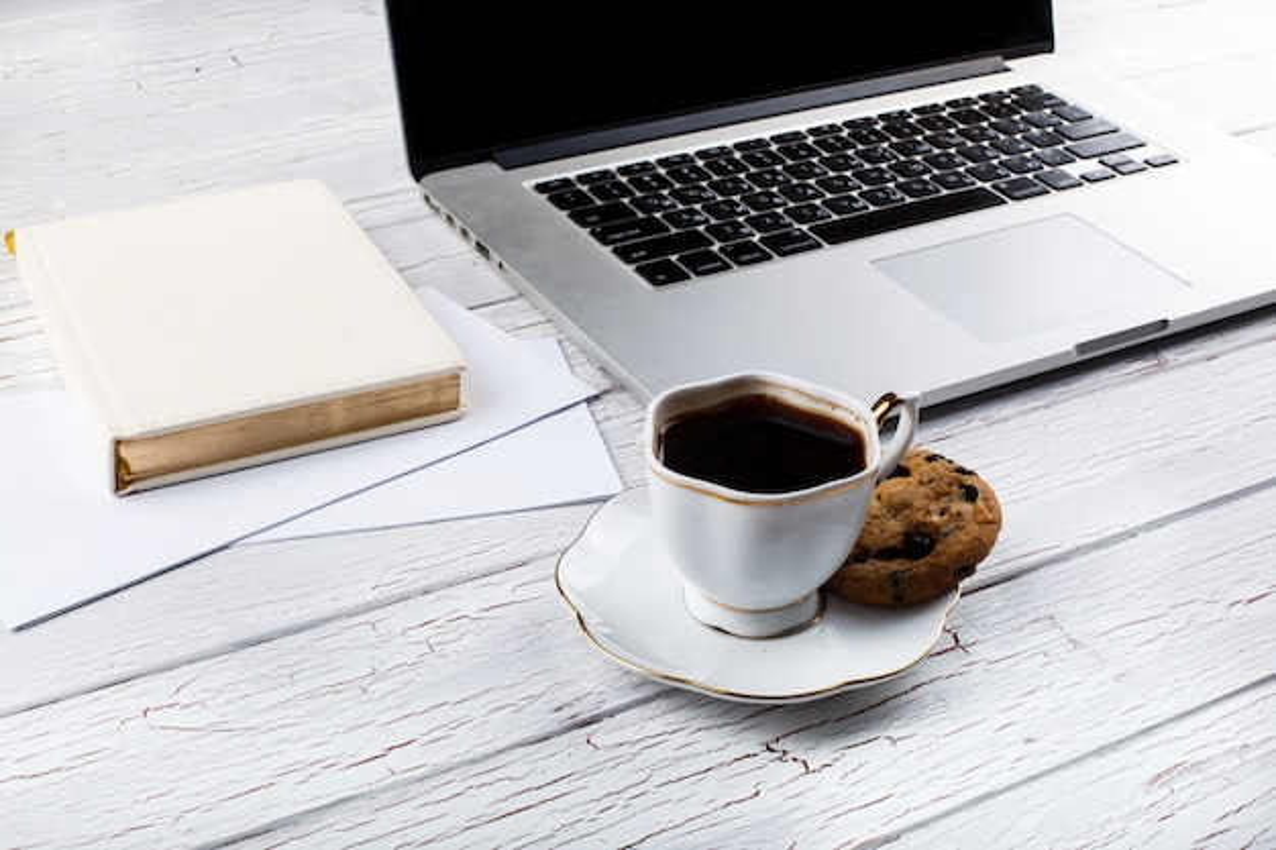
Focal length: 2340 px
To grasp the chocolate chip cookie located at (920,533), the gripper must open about 2.4 inches.
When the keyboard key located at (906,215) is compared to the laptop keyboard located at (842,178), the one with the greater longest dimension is the laptop keyboard.
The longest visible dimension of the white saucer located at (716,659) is 4.9 inches.
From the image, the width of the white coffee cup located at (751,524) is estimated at 3.4 inches.
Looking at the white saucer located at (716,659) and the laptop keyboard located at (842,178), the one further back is the laptop keyboard.
